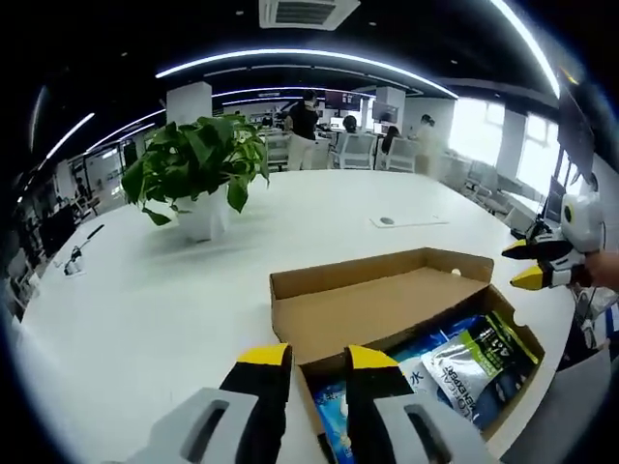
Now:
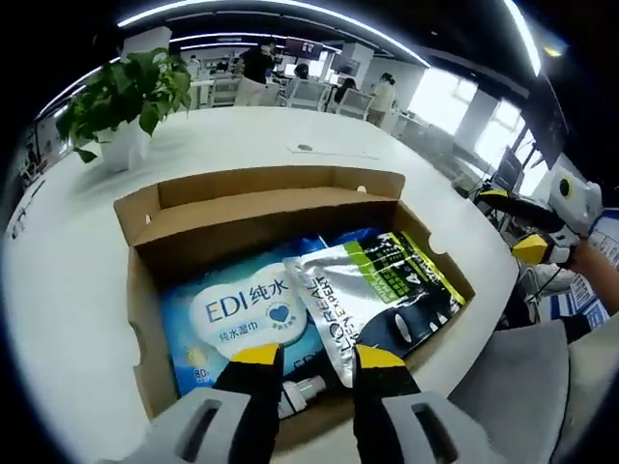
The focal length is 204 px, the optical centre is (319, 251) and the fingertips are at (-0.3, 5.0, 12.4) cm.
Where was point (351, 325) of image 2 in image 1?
[470, 398]
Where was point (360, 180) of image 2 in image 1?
[453, 263]
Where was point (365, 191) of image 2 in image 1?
[459, 274]
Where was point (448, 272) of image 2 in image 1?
[527, 340]
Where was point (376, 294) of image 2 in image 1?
[483, 371]
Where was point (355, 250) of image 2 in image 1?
[468, 341]
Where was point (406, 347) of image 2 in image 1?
[501, 405]
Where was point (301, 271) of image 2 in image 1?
[434, 363]
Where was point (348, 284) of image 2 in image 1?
[465, 368]
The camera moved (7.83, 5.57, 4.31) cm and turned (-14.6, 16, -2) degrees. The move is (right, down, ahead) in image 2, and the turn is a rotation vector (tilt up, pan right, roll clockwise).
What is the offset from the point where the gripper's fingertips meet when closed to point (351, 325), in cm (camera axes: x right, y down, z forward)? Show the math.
Same point in image 1: (470, 398)
Lens distortion: too large to triangulate
Depth by eye ≈ 14.4 cm
Right of the camera ≈ 2.4 cm
Down from the camera ≈ 5.5 cm
Offset = (right, down, depth) − fingertips = (2.4, 5.5, 14.4) − (-0.3, 5.0, 12.4) = (2.7, 0.5, 2.0) cm
Is that point where the fingertips would close? no
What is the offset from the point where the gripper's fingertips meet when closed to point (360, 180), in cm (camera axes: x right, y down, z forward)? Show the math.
Same point in image 1: (453, 263)
Lens distortion: too large to triangulate
Depth by eye ≈ 30.4 cm
Right of the camera ≈ 6.5 cm
Down from the camera ≈ -11.3 cm
Offset = (right, down, depth) − fingertips = (6.5, -11.3, 30.4) − (-0.3, 5.0, 12.4) = (6.8, -16.3, 18.0) cm
Is that point where the fingertips would close? no
